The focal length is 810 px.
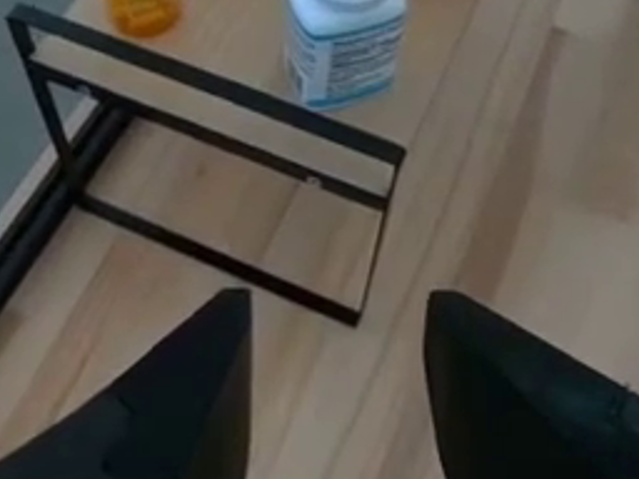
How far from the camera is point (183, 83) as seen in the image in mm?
360

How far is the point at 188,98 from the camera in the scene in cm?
39.4

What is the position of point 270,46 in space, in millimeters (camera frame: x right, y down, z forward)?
(-26, -100, 414)

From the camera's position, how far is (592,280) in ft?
1.73

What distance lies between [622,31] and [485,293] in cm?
26.0

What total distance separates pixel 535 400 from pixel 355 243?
453mm

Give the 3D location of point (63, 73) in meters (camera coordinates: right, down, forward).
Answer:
(-0.131, -0.085, 0.402)

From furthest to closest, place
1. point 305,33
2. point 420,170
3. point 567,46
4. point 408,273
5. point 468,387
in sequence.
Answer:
point 567,46 > point 420,170 > point 408,273 > point 305,33 > point 468,387

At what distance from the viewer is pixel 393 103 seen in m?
0.40

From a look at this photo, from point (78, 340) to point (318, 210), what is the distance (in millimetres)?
174

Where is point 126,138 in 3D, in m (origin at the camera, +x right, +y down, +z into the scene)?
(-0.136, -0.071, 0.557)

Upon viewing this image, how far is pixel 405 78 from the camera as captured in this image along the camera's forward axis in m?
0.41

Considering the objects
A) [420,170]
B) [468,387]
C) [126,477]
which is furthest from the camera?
[420,170]

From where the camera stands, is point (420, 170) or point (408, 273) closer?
point (408, 273)

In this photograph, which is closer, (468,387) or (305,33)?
(468,387)

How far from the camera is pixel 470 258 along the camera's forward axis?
1.739 ft

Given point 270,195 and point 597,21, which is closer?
point 270,195

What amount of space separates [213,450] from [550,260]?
1.599 feet

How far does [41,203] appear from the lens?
1.693 feet

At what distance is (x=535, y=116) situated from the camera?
1.926ft

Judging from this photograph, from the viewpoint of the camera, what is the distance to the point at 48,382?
0.47 m

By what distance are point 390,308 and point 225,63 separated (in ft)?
0.63

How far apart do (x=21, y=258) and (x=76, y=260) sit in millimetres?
34
